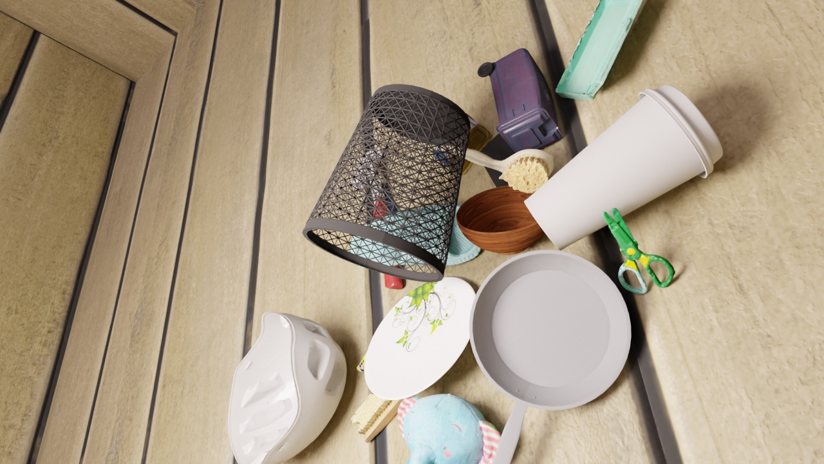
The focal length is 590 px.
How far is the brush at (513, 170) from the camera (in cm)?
96.1
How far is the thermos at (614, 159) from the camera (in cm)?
75.1
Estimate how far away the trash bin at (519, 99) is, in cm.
96.7
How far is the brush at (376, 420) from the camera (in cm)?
98.0
